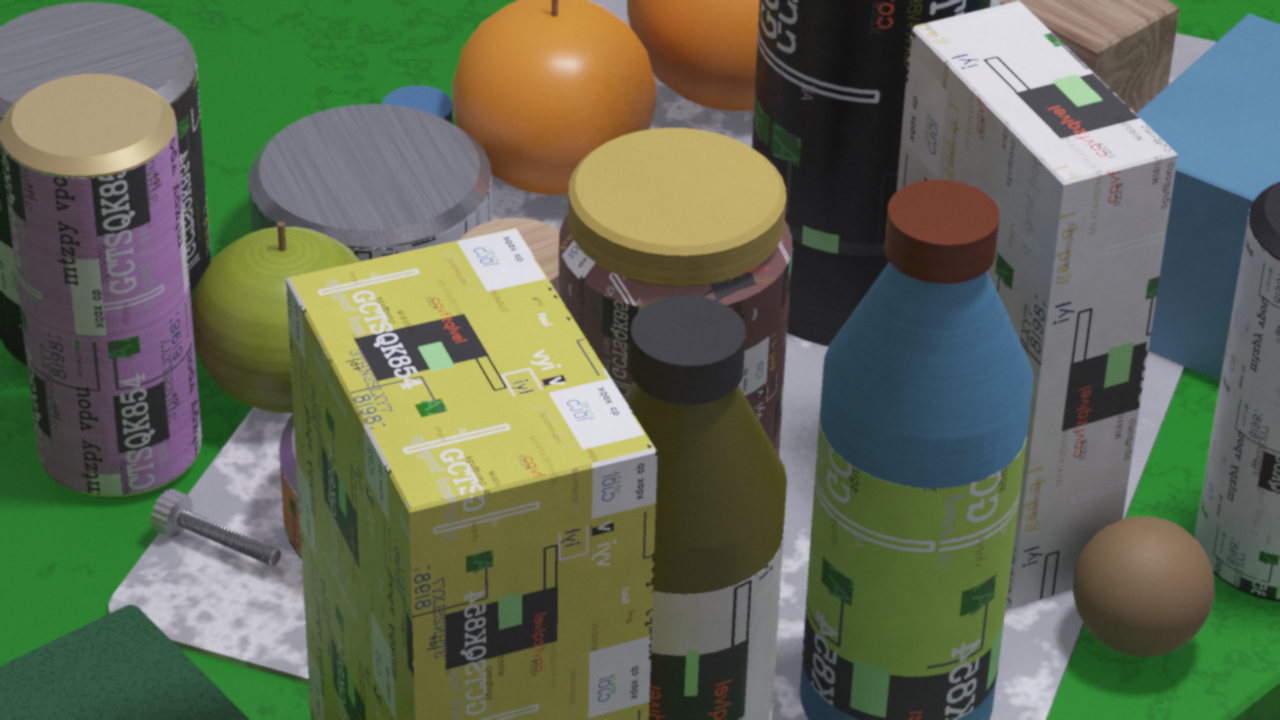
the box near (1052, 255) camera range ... 930 mm
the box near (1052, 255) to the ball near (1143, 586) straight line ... 111 mm
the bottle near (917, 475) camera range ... 891 mm
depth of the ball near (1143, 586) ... 970 mm
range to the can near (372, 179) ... 1128 mm
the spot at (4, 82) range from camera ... 1040 mm
